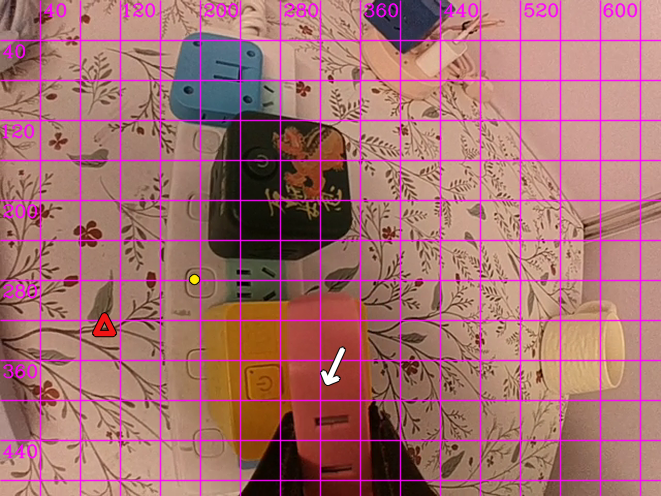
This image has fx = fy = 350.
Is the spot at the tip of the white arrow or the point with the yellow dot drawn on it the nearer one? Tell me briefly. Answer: The spot at the tip of the white arrow is the nearer one.
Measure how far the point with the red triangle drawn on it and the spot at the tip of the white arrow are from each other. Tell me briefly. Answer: approx 6.2 inches
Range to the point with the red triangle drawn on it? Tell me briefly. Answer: About 6.5 inches.
